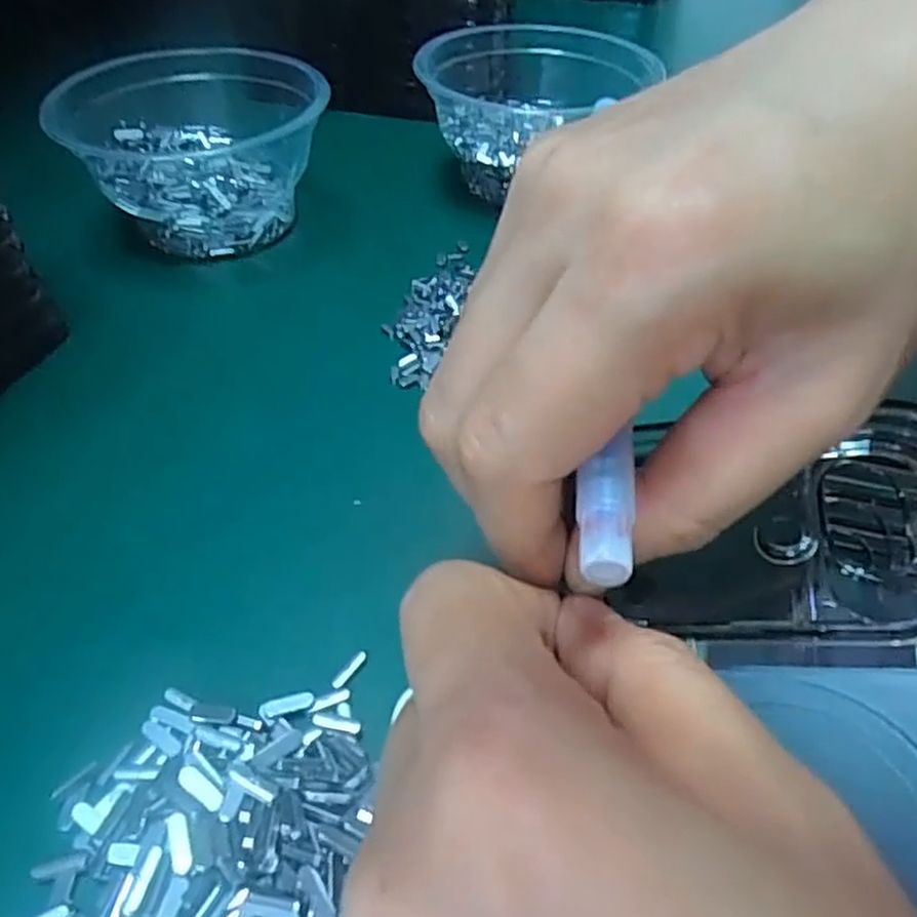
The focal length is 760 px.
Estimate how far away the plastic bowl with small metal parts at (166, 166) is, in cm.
33.9
